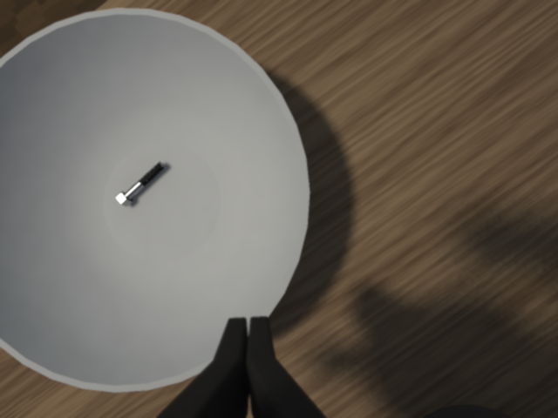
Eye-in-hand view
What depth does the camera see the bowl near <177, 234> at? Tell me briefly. Maybe 187 millimeters.
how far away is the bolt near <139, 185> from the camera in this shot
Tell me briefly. I'd estimate 184 millimeters.
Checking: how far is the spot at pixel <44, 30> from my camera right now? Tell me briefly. Approximately 148 millimeters.
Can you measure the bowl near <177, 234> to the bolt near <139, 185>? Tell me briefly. That's roughly 36 millimeters.
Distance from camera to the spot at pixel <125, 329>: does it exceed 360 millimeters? no
